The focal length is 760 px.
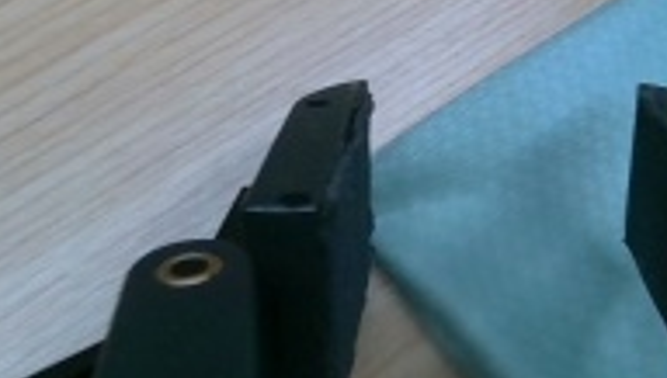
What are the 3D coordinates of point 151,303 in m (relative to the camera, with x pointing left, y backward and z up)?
(0.015, -0.066, -0.009)

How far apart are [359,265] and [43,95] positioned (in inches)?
2.48

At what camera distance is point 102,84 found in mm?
123

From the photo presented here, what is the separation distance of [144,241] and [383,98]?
42 mm

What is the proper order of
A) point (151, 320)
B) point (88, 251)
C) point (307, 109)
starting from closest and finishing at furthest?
point (151, 320) < point (307, 109) < point (88, 251)

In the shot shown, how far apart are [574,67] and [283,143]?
2.10 inches

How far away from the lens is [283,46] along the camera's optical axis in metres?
0.13

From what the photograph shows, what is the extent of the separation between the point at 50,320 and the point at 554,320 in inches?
2.72

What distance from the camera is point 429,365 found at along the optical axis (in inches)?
4.21

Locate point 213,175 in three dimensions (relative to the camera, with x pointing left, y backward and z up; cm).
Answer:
(1.8, -11.7, 0.2)

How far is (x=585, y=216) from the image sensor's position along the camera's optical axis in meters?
0.10

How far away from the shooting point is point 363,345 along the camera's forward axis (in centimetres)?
10.8

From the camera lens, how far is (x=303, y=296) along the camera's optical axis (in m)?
0.07

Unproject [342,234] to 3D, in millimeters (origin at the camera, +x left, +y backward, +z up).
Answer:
(-1, -77, -4)

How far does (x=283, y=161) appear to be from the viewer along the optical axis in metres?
0.08

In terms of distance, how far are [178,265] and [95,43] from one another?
67 mm

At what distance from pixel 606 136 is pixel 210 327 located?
2.59 inches

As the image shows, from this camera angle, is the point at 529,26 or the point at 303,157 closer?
the point at 303,157

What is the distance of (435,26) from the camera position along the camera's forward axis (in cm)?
12.9

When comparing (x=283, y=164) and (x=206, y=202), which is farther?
(x=206, y=202)

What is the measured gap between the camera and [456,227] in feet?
0.33

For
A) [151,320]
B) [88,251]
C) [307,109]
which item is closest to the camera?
[151,320]

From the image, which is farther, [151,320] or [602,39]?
[602,39]
